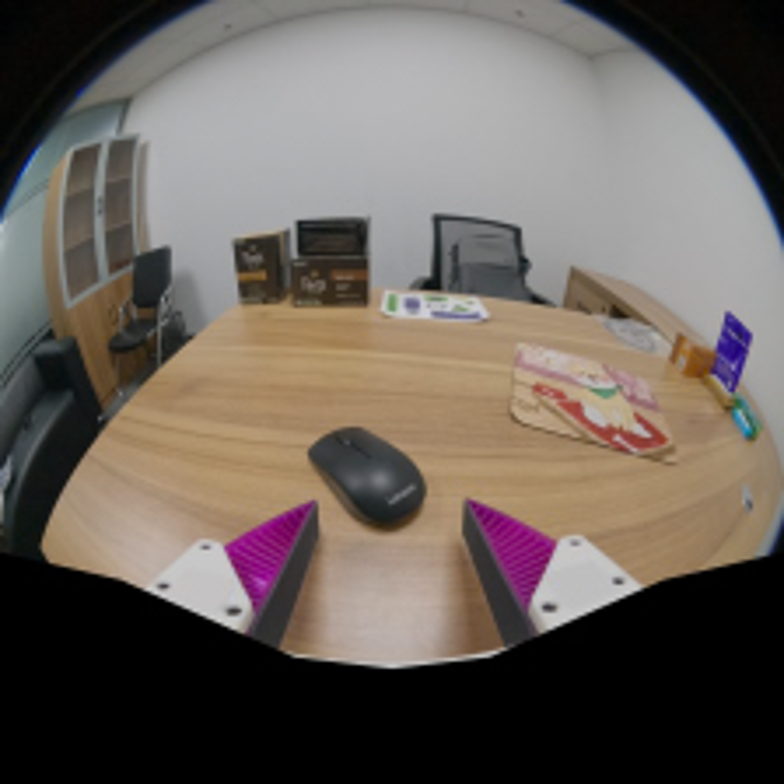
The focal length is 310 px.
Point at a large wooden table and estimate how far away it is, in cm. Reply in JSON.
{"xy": [246, 404], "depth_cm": 32.2}
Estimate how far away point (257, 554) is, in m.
0.10
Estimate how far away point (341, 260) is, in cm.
51.1
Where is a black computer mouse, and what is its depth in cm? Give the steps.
Position in the image: (365, 474)
Endpoints: (342, 503), (396, 448)
Size in the image = sqrt((396 - 342)^2 + (503 - 448)^2) = 77 px
Real size: about 6.0 cm
Depth = focal length * real size / size in the image = 310 * 6.0 / 77 = 24.2 cm
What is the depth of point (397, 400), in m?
0.34
